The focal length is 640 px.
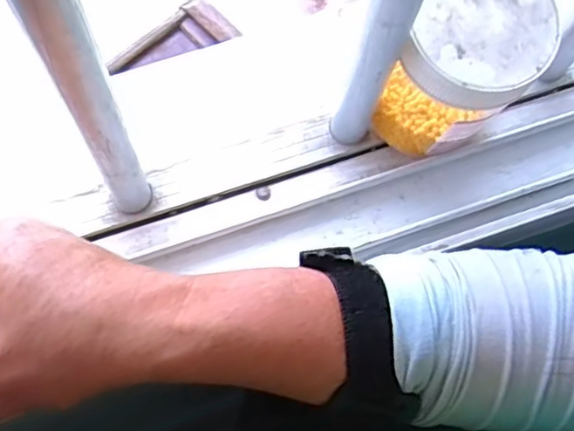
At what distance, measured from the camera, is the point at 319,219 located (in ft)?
1.066

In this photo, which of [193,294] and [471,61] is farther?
[471,61]

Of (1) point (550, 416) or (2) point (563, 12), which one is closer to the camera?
(1) point (550, 416)

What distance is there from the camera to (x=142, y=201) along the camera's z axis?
317 millimetres

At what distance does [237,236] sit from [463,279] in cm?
11.7

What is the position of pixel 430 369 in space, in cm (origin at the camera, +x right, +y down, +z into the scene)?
(5.4, 5.8, 24.0)

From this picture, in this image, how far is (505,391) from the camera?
0.246 metres

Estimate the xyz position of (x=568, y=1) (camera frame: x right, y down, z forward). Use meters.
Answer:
(0.133, -0.101, 0.319)

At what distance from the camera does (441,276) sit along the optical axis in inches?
9.99

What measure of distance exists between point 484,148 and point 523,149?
0.072 ft

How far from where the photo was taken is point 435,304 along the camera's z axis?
244 mm

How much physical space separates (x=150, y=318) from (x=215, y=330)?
23mm

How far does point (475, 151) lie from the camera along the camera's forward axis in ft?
1.110

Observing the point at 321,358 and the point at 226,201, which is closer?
the point at 321,358

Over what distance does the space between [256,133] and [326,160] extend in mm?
39

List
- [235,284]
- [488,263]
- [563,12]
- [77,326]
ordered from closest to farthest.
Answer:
[77,326] < [235,284] < [488,263] < [563,12]

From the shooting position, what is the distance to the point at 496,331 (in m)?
0.242

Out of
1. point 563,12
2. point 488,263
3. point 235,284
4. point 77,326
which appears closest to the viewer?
point 77,326

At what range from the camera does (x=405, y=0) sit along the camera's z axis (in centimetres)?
22.7

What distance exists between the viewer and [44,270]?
0.725ft

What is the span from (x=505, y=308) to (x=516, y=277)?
1.7cm

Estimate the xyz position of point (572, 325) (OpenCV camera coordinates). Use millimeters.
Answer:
(108, 42, 246)

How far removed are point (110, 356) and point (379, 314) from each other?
9.9cm
